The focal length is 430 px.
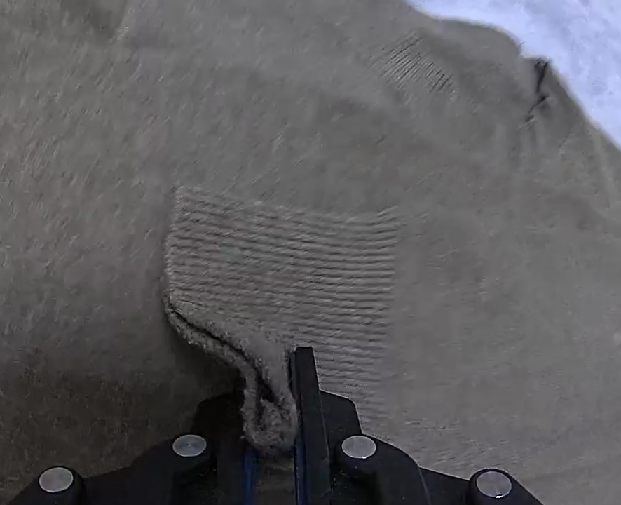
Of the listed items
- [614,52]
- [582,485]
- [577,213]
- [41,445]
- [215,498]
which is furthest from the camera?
[614,52]

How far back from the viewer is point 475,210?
0.549ft

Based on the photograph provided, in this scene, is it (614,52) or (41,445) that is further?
(614,52)

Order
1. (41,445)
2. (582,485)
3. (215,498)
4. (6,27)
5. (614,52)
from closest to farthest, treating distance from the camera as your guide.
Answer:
(215,498) < (41,445) < (6,27) < (582,485) < (614,52)

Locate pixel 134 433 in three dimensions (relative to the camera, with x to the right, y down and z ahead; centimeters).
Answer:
(-4.5, 4.7, 9.9)

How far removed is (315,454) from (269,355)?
0.04 metres

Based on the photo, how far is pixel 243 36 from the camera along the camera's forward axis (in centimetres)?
14.1

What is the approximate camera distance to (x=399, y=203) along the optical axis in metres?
0.15

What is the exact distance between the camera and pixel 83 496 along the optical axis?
59 millimetres

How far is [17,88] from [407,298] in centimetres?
14.5

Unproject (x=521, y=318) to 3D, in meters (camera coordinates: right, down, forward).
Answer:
(0.090, 0.028, 0.168)

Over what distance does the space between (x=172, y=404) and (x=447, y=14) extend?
0.739 feet

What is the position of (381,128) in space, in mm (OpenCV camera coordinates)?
(26, -45, 153)

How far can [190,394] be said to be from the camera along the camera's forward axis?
0.11 m

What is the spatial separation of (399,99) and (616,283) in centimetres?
17.6

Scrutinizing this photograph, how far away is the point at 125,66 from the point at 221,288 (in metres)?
0.08

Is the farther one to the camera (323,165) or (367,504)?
(323,165)

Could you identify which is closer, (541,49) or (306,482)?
(306,482)

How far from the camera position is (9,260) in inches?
3.68

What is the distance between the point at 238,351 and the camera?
0.11 meters

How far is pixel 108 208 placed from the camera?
108 mm

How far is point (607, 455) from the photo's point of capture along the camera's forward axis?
0.602ft

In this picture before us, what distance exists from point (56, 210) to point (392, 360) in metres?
0.11
